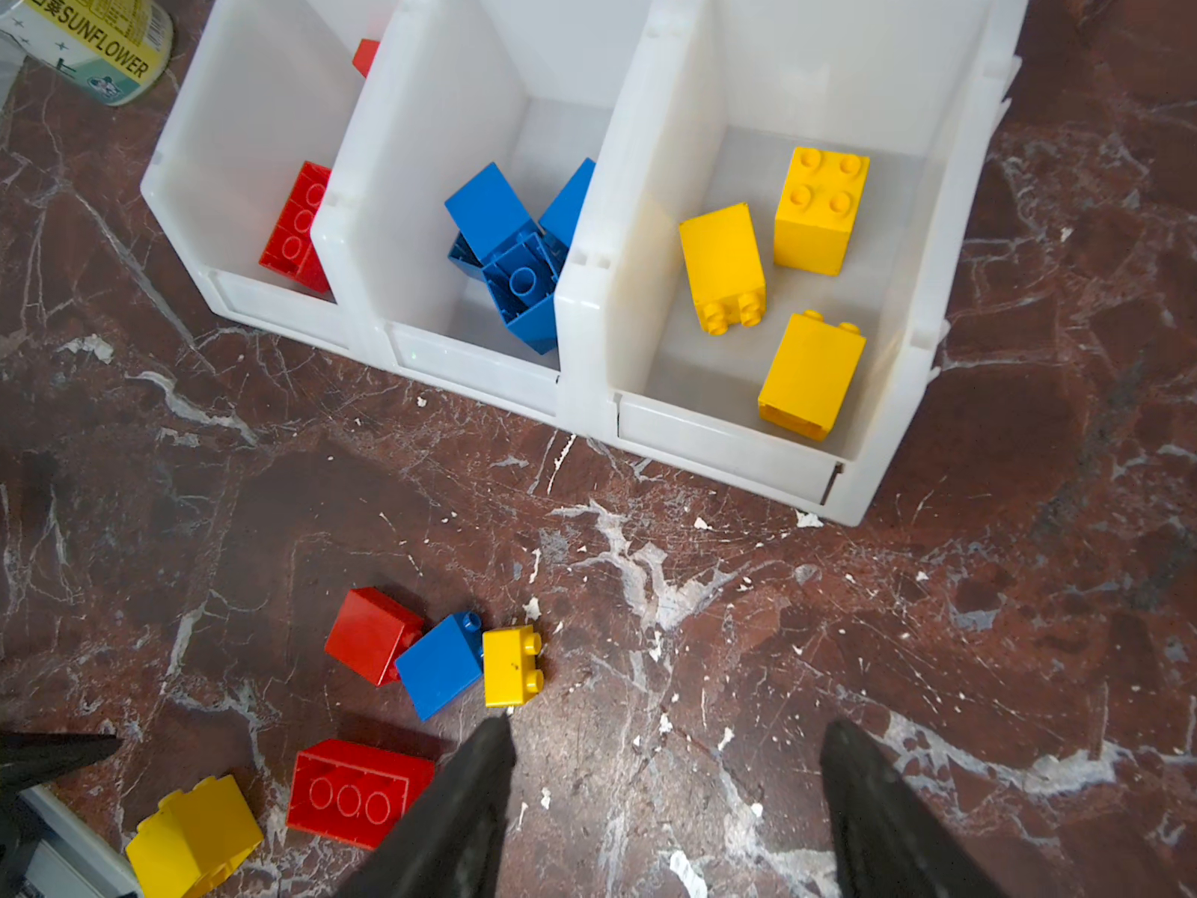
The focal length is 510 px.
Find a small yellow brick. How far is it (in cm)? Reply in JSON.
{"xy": [815, 363], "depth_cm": 21.0}
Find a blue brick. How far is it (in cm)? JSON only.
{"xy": [441, 665], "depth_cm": 24.5}
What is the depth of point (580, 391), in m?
0.21
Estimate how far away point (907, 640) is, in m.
0.22
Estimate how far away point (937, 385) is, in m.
0.23
